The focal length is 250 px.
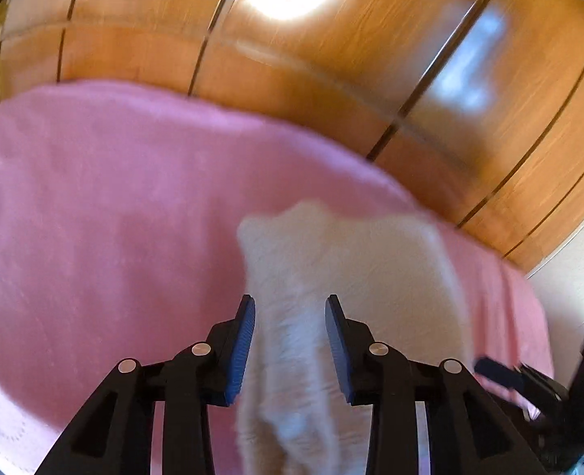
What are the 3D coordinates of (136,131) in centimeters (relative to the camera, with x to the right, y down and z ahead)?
(-21.1, -14.4, 27.0)

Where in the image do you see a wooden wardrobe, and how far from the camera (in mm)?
(332, 70), 369 mm

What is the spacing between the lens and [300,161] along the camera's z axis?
388 mm

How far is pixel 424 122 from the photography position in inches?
16.53

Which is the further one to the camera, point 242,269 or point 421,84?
point 421,84

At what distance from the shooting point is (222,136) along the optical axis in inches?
13.32

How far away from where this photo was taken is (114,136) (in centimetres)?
24.9

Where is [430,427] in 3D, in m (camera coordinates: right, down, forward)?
(0.046, 0.062, 0.054)

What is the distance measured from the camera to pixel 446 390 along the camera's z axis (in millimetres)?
55

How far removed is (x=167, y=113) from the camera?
0.318 m

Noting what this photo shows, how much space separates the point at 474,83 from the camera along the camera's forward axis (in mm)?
332

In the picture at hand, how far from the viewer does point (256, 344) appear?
182 mm

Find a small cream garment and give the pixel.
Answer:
[356, 278]

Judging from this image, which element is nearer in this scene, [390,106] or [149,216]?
[149,216]

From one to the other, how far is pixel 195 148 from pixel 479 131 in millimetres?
575

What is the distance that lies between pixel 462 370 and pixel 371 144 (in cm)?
48.0

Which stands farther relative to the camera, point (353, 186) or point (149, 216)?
point (353, 186)

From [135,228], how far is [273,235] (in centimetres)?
13.9

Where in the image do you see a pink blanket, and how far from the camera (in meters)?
[100,221], 0.182 meters

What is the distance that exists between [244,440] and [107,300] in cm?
14.6
